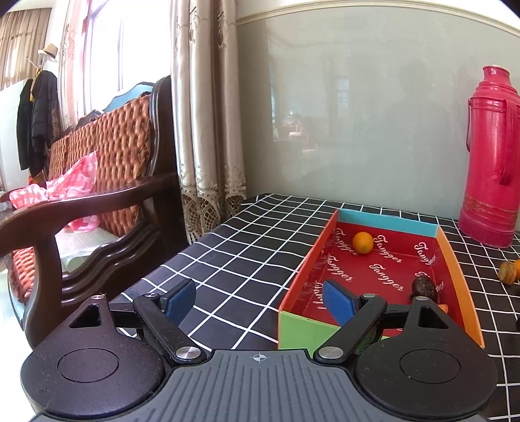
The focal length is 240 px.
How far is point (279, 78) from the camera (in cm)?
56.9
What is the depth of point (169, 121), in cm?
65.5
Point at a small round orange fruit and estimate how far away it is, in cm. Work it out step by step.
Pixel: (363, 241)
Endpoints: (362, 231), (362, 254)
Span in pixels = 254 - 231 = 23 px
Real span ≈ 3.3 cm
Distance = focal length * real span / span in pixels = 240 * 3.3 / 23 = 34.4 cm
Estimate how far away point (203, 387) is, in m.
0.047
